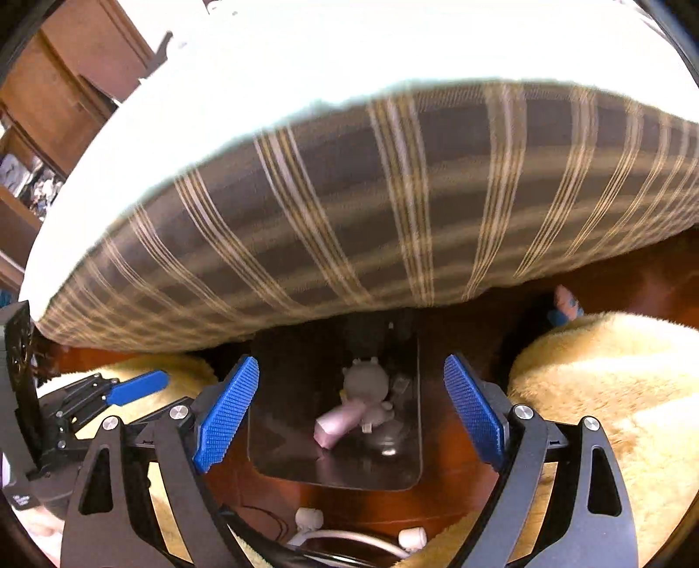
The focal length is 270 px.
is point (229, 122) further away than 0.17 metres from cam no
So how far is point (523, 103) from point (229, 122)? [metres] about 0.102 metres
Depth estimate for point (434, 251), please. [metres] about 0.130 metres
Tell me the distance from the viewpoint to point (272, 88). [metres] about 0.068 metres
